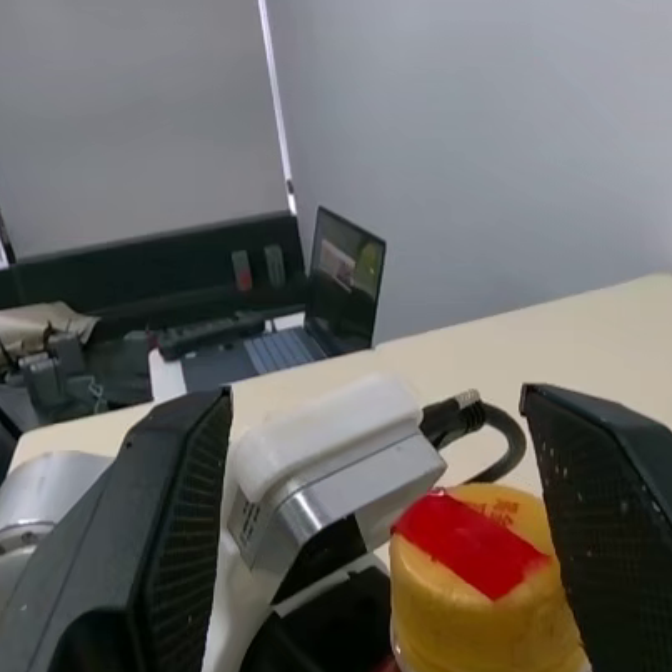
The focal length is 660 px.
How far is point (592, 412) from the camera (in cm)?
8.1
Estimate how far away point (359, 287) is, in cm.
88.1
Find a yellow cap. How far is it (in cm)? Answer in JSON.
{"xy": [507, 651], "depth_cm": 8.8}
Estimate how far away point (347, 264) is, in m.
0.91
